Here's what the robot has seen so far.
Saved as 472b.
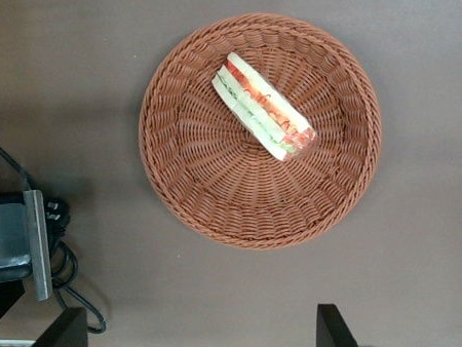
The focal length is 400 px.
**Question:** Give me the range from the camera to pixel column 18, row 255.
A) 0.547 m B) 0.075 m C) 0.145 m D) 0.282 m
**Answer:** A) 0.547 m

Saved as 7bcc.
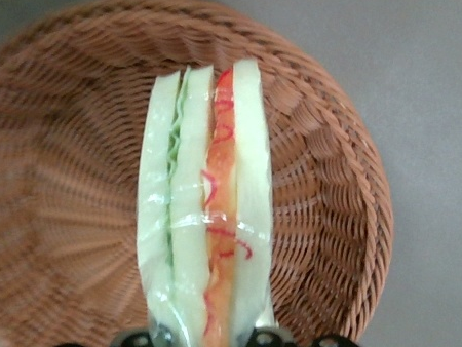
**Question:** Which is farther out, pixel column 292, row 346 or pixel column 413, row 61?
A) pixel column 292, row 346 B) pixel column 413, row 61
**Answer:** B) pixel column 413, row 61

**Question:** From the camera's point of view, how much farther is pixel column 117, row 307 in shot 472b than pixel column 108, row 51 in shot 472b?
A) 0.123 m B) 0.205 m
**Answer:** A) 0.123 m

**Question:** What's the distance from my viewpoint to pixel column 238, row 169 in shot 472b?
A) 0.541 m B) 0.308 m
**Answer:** A) 0.541 m

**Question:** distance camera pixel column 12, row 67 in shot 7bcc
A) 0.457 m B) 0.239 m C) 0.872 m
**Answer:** B) 0.239 m

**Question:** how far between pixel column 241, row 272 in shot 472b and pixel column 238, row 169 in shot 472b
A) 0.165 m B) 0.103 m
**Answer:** A) 0.165 m

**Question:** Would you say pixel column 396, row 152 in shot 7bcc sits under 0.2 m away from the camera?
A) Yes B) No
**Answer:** B) No

